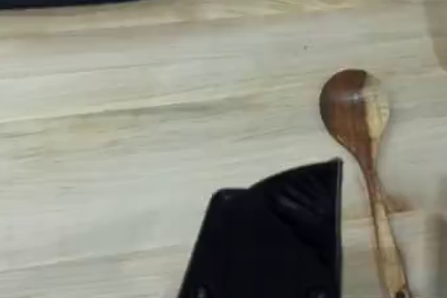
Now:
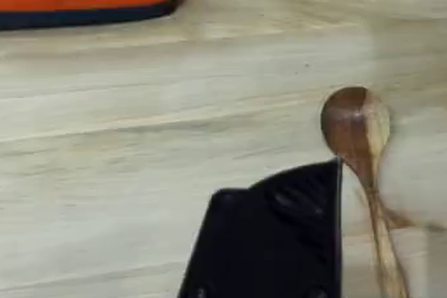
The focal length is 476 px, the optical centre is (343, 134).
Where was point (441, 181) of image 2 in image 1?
[441, 165]
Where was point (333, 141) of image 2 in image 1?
[333, 125]
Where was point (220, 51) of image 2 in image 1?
[217, 32]
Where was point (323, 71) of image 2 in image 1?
[322, 53]
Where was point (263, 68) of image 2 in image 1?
[261, 50]
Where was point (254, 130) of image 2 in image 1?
[252, 112]
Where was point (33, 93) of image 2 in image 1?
[27, 74]
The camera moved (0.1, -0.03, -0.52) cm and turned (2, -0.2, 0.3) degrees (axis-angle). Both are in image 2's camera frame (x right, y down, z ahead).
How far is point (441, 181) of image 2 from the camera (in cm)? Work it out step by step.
In image 1: (441, 165)
Lens distortion: small
Without the rotation = (441, 165) rotated by (-2, 0.2, -0.3) degrees = (443, 181)
Shift in x = 443 - 441 = 2 px, too small to triangulate
Depth: about 47.9 cm
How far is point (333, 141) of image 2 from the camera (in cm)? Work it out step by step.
In image 1: (333, 125)
Lens distortion: small
Without the rotation = (333, 125) rotated by (-2, 0.2, -0.3) degrees = (335, 142)
Shift in x = 335 - 333 = 2 px, too small to triangulate
Depth: about 47.1 cm
